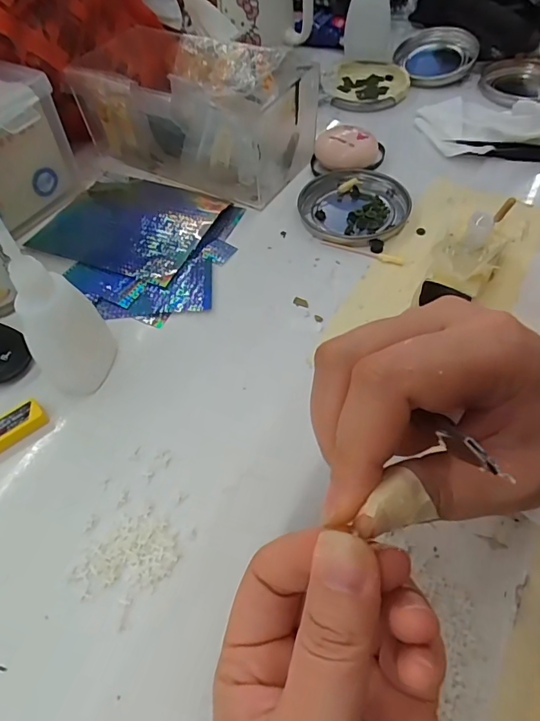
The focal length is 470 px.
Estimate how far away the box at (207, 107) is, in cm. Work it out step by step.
Edges: (65, 82), (316, 120)
True size: about 20.3 cm
Size in the image = sqrt((316 - 65)^2 + (120 - 82)^2) = 254 px
Distance from the camera = focal length * true size / size in the image = 470 * 20.3 / 254 = 37.6 cm
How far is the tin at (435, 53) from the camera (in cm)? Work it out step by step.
Edges: (392, 57), (478, 57)
True size: about 8.3 cm
Size in the image = 478 - 392 = 86 px
Distance from the camera = focal length * true size / size in the image = 470 * 8.3 / 86 = 45.4 cm
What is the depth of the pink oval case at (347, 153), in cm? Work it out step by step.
Edges: (310, 161), (384, 153)
True size: about 5.9 cm
Size in the image = sqrt((384 - 310)^2 + (161 - 153)^2) = 74 px
Distance from the camera = focal length * true size / size in the image = 470 * 5.9 / 74 = 37.5 cm
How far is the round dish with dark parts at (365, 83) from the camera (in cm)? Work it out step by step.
Edges: (321, 86), (410, 86)
True size: about 8.4 cm
Size in the image = 410 - 321 = 89 px
Distance from the camera = focal length * true size / size in the image = 470 * 8.4 / 89 = 44.4 cm
